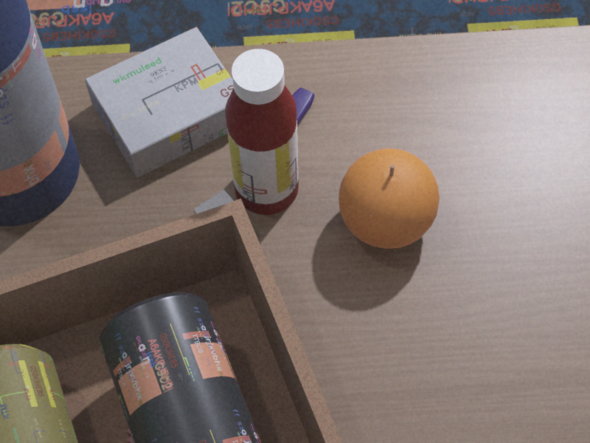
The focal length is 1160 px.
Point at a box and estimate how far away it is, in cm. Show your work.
Position in the image: (163, 100)
Edge pixels: (142, 52), (191, 151)
Span in the image = sqrt((191 - 142)**2 + (151 - 52)**2) = 110 px
Physical span ~ 7.7 cm
Depth = focal length * physical span / span in the image = 1160 * 7.7 / 110 = 81.2 cm
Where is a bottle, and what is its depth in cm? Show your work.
Position in the image: (262, 134)
Edge pixels: (227, 133), (297, 129)
Span in the image = sqrt((297 - 227)**2 + (133 - 129)**2) = 70 px
Physical span ~ 4.2 cm
Depth = focal length * physical span / span in the image = 1160 * 4.2 / 70 = 69.6 cm
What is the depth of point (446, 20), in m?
1.73
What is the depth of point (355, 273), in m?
0.75
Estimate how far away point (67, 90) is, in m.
0.82
